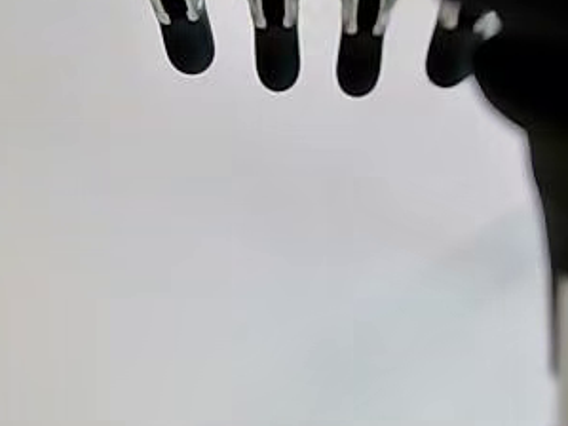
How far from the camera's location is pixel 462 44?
0.132 metres

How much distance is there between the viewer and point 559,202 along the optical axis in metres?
0.060

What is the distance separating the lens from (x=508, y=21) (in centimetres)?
5.4

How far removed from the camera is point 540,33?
0.167 feet

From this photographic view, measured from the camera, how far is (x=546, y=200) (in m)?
0.064
